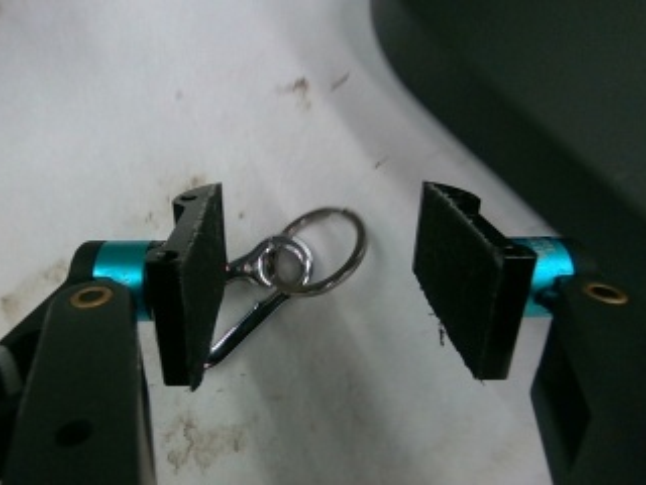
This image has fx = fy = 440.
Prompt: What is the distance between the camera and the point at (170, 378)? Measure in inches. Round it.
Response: 3in

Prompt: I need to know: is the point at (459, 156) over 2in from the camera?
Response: yes

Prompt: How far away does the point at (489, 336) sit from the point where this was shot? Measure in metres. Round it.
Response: 0.08m

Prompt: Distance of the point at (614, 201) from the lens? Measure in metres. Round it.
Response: 0.11m

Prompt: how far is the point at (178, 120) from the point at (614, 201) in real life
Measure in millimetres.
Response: 131mm

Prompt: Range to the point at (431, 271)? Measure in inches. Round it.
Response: 4in

